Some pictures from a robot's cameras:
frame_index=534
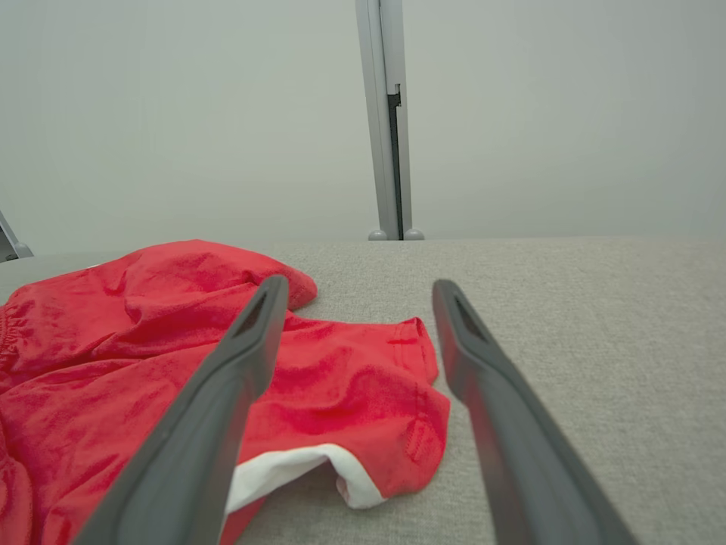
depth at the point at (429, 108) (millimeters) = 592
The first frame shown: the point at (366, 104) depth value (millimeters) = 611
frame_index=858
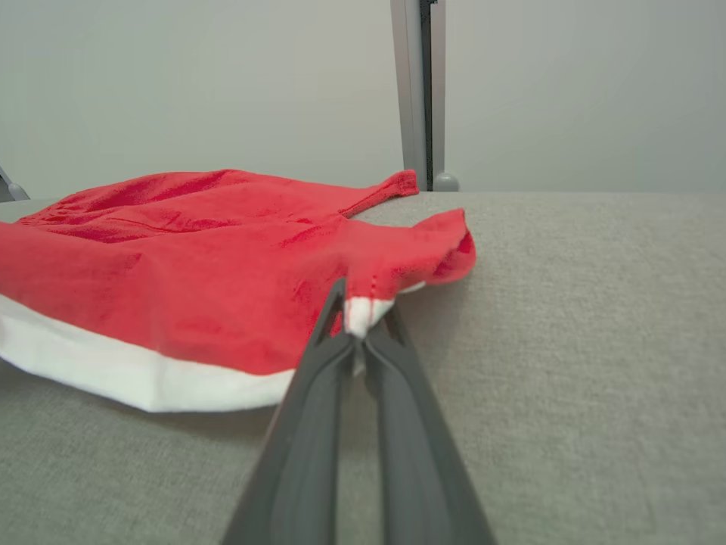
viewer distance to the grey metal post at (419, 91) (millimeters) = 513
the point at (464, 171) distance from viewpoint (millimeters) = 561
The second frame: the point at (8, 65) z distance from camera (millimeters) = 651
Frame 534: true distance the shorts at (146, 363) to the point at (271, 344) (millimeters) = 192
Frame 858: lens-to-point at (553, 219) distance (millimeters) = 246
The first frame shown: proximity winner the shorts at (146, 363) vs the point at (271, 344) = point at (271, 344)
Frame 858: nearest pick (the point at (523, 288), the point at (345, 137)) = point at (523, 288)
